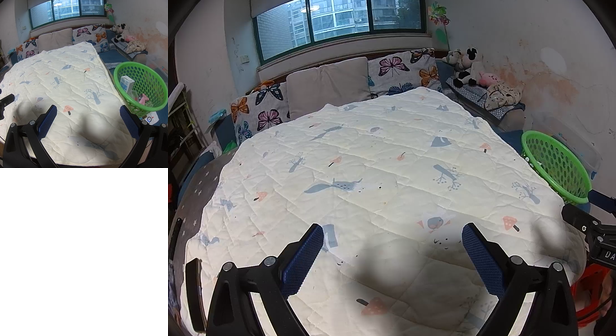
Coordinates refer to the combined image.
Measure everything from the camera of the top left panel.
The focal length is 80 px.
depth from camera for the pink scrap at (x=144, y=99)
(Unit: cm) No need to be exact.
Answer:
The pink scrap at (x=144, y=99) sits about 31 cm away.
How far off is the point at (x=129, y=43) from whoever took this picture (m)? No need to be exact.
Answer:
It's 0.86 m away.
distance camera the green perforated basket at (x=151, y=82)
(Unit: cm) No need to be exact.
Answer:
31 cm from the camera.
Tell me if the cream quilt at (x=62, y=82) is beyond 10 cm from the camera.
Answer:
yep
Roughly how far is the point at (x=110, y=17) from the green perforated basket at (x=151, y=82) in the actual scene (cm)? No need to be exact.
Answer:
I get 158 cm.
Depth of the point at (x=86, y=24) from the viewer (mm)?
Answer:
Its depth is about 1540 mm.
